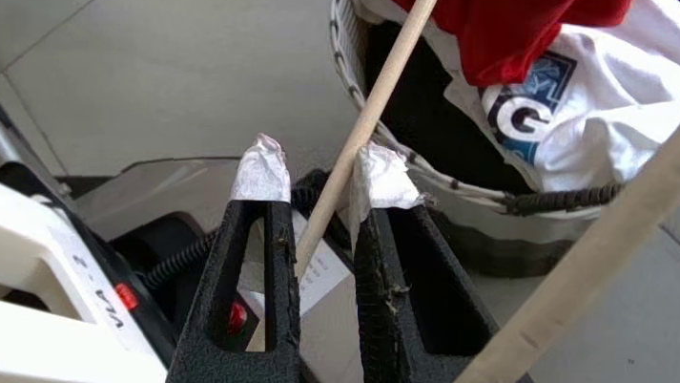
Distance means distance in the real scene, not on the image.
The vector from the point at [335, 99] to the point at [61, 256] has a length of 25.0 in.
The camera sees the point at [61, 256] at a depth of 14.7 in.
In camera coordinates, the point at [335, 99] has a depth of 37.7 in.
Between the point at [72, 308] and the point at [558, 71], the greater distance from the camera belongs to the point at [558, 71].
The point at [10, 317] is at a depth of 10.1 in.
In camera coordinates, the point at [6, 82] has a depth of 42.1 in.
